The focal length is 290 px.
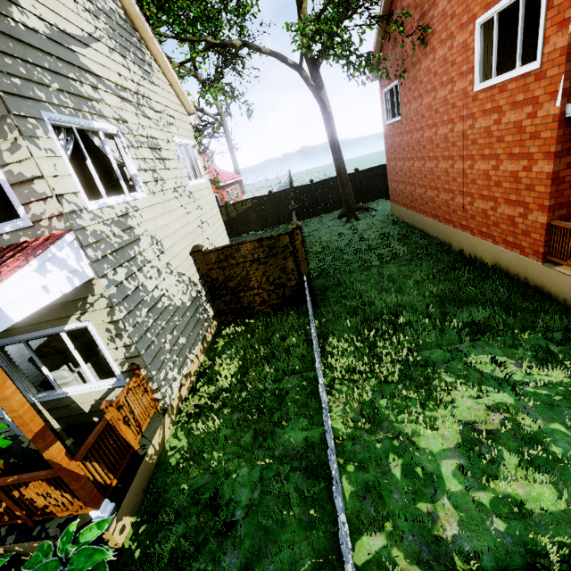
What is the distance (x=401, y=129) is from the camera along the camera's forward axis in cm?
1190

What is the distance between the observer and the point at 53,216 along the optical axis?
4.04m

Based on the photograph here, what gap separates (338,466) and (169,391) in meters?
3.44

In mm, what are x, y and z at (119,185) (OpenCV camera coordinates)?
(-4954, -2988, 8500)

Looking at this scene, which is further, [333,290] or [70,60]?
[333,290]

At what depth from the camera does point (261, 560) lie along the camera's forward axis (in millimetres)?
3293

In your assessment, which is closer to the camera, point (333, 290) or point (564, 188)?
point (564, 188)

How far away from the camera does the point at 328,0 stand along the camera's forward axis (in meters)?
11.2

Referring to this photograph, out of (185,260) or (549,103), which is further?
(185,260)

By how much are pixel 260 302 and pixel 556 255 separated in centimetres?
692

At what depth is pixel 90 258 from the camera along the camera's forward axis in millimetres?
4312

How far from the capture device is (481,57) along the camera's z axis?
666 cm

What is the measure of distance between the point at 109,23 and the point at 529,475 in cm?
1096

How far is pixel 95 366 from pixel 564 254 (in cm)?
1057

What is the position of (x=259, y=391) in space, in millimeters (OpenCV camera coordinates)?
(-530, 2131, 5754)

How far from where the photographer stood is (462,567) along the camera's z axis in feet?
9.46

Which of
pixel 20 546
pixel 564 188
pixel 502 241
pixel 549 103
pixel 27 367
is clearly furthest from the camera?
pixel 27 367

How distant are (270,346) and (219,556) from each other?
150 inches

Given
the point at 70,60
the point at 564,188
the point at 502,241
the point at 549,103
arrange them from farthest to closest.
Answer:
the point at 502,241, the point at 564,188, the point at 549,103, the point at 70,60

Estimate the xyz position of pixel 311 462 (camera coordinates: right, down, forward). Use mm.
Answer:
(385, 2593, 4180)

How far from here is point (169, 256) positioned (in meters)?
6.74

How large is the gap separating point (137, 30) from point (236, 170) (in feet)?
141

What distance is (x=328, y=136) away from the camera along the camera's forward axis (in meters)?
15.1
